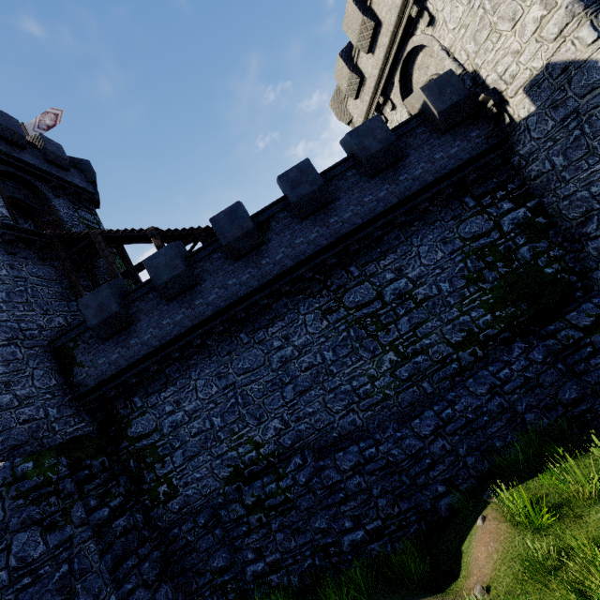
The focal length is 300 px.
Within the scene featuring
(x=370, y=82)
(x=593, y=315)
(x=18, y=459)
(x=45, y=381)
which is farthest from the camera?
(x=370, y=82)

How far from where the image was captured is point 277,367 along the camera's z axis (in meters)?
11.5

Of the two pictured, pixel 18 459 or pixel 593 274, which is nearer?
pixel 18 459

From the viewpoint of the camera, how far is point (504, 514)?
23.5 ft

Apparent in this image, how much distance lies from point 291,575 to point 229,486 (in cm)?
345

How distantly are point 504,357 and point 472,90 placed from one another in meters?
9.71

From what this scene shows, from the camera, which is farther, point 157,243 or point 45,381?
point 157,243

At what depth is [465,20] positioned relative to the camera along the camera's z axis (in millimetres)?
10180

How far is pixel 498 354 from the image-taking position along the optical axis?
10.7 metres

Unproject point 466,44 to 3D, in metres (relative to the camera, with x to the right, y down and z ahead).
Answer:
(5.85, -8.98, 10.55)

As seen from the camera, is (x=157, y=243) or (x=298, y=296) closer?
(x=298, y=296)

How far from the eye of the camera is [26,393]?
10.4 meters

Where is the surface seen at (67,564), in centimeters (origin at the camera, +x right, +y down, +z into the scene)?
(-605, 688, 779)

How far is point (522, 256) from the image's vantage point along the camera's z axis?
1090 cm

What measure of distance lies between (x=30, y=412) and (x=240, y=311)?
25.5 ft

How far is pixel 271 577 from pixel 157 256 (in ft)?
39.1

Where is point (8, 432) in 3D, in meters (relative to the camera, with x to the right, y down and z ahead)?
(-9.10, 4.15, 9.38)

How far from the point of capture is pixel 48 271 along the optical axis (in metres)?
14.0

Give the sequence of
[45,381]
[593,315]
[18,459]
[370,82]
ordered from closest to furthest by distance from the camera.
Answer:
[18,459]
[593,315]
[45,381]
[370,82]

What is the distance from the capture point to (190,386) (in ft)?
38.7

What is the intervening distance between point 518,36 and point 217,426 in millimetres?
16358

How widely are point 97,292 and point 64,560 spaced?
809cm

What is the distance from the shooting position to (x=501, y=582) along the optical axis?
596 cm
